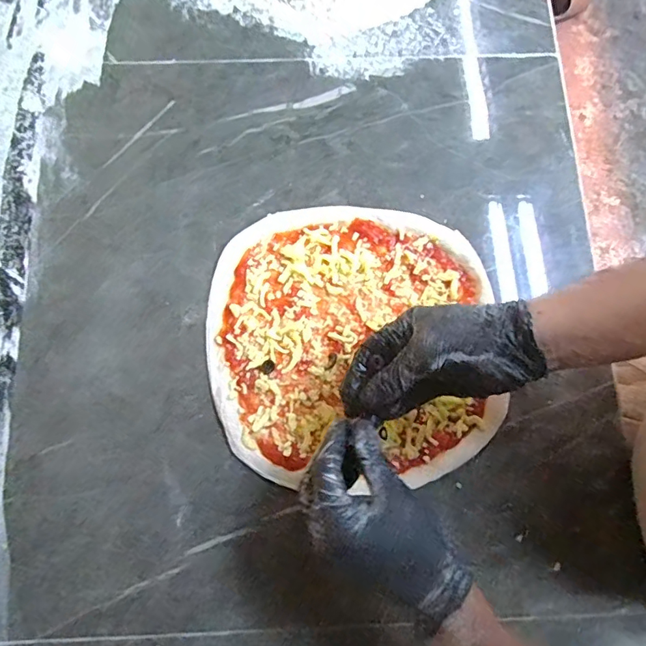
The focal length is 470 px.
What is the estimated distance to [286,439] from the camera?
45.1 centimetres

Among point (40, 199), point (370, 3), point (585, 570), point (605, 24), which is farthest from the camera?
point (605, 24)

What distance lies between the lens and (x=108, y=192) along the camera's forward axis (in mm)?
508

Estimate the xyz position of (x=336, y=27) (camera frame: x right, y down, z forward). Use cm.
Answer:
(1.6, -35.2, 56.0)

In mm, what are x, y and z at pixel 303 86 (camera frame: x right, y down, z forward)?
(-22, -273, 546)

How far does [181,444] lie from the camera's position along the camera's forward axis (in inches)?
17.93

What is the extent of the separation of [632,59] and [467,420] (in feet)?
6.04

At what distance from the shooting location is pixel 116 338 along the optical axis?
1.555ft

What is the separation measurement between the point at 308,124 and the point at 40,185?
0.30 m

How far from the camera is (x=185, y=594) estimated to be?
1.394 feet

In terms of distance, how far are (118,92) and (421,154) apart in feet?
1.16

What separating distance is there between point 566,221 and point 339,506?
393mm

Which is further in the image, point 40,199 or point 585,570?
point 40,199

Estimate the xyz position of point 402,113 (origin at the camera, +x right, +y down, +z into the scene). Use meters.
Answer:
(0.091, -0.240, 0.540)

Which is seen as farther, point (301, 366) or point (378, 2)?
point (378, 2)

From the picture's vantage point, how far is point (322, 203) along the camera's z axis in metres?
0.52

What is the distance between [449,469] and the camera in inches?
17.62

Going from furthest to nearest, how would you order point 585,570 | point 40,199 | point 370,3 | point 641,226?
1. point 641,226
2. point 370,3
3. point 40,199
4. point 585,570

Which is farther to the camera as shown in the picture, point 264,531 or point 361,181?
point 361,181

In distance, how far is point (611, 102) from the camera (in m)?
1.63

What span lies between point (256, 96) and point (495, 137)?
0.28m

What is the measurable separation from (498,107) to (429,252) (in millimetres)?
205

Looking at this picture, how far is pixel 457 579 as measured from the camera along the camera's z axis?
31.3cm
